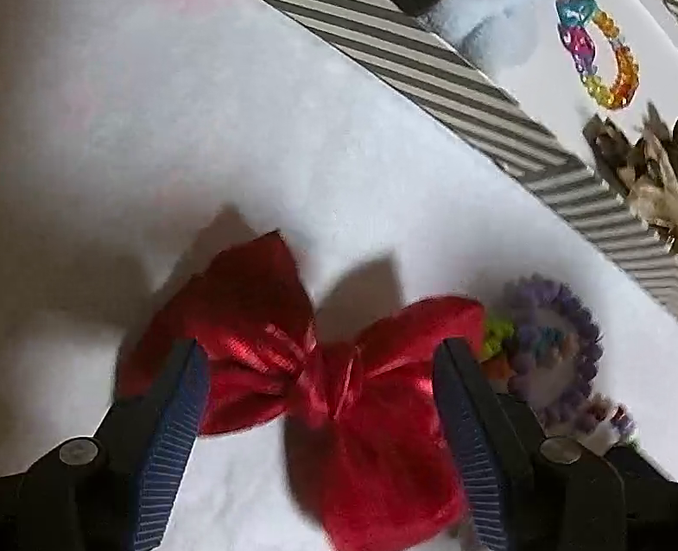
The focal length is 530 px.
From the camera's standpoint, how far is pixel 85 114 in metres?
0.14

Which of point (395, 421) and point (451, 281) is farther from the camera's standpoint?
point (451, 281)

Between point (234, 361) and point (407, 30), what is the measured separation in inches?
4.55

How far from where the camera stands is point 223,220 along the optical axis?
6.16 inches

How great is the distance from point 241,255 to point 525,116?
0.11m

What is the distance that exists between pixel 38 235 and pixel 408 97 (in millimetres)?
139

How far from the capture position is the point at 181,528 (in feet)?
0.46

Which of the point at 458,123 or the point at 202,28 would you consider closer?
the point at 202,28

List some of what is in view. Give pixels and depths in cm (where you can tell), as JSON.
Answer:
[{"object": "rainbow bracelet", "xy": [602, 53]}, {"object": "striped tray", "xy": [408, 49], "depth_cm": 16.6}, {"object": "red bow", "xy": [322, 375], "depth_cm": 14.3}]

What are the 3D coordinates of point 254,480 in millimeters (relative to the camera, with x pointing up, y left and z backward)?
(-63, 25, -153)

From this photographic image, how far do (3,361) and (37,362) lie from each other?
0.01 m

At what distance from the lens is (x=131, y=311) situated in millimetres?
141

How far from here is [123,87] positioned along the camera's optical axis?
0.476ft

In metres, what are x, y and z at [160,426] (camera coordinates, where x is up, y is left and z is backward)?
(-0.028, 0.032, -0.089)

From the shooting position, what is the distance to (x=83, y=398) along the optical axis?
0.13 meters

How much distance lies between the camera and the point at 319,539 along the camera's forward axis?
160 mm

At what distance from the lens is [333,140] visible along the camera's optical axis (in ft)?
0.58

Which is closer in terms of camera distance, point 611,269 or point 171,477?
point 171,477
